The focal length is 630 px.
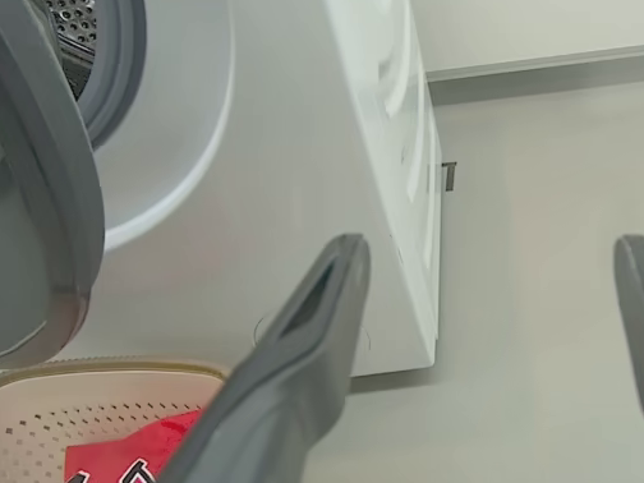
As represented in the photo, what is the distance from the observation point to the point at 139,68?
484mm

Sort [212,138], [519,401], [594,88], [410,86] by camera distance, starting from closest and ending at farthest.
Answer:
1. [212,138]
2. [519,401]
3. [410,86]
4. [594,88]

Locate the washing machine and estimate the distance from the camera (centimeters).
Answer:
(313,58), 43.8 centimeters

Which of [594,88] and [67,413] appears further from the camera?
[594,88]

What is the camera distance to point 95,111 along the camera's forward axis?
19.97 inches

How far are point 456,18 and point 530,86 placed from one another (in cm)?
21.6

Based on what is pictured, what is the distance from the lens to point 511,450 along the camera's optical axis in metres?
0.554

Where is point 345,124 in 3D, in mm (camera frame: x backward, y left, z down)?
(-464, -17, -86)

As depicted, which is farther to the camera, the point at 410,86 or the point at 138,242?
the point at 410,86

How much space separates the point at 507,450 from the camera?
0.555 metres

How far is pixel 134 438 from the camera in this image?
1.796 ft

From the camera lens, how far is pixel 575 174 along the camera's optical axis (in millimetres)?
865

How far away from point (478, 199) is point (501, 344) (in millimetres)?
287

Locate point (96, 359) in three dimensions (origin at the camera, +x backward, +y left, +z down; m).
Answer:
(-0.605, 0.193, 0.103)

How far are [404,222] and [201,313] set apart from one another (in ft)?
0.662

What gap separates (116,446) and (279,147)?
0.285m

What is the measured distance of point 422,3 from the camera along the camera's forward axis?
0.994 metres

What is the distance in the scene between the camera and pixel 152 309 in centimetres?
61.0
